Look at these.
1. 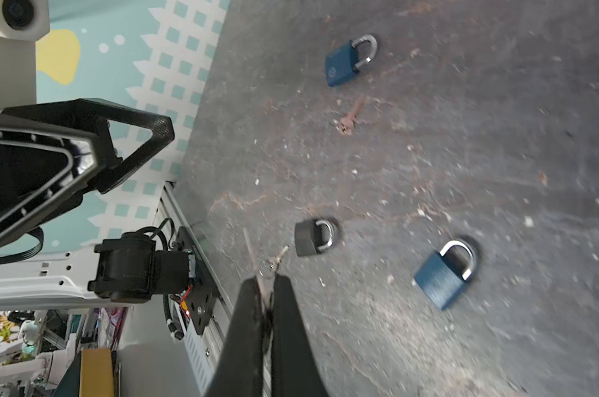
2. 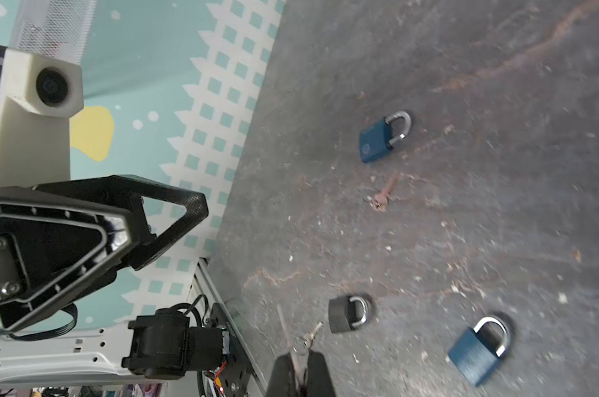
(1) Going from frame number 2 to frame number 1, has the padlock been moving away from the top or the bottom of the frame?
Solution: The bottom.
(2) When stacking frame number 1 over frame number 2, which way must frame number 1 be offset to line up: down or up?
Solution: Down.
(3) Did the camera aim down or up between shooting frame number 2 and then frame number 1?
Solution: Down.
